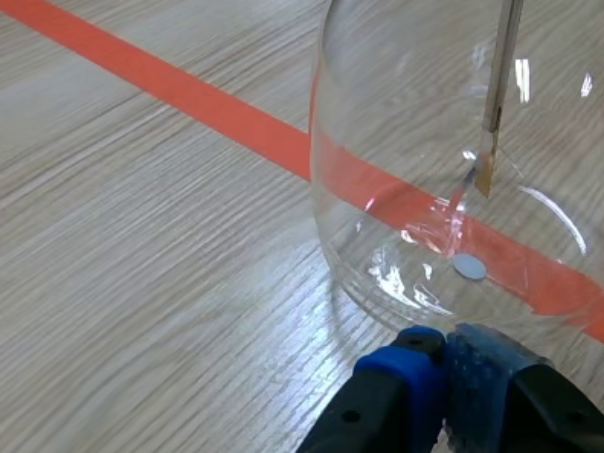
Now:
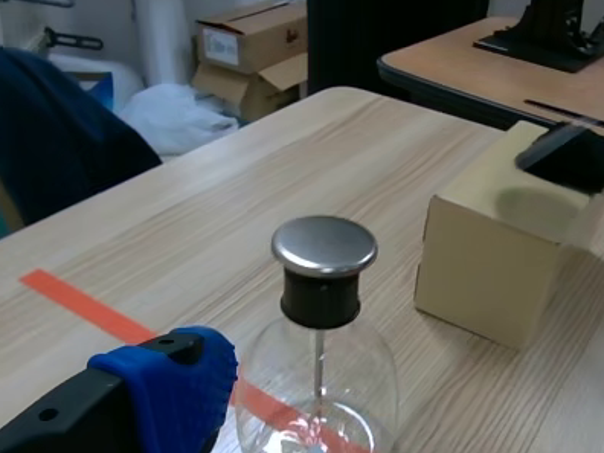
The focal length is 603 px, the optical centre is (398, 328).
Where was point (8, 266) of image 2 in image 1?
out of view
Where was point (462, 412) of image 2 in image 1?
out of view
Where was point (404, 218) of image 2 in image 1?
out of view
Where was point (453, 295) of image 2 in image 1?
out of view
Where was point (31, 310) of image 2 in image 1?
out of view
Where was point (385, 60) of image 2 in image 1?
out of view
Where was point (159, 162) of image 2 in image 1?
out of view
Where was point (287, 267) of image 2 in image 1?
out of view
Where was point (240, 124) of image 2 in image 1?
out of view
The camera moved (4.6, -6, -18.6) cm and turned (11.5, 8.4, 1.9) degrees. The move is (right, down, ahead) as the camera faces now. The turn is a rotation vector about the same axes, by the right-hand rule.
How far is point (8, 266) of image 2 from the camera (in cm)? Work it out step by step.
Same point in image 1: out of view, so can't triangulate
Estimated depth ≈ 48.6 cm
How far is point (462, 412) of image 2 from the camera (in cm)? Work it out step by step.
Same point in image 1: out of view, so can't triangulate
Estimated depth ≈ 41.3 cm
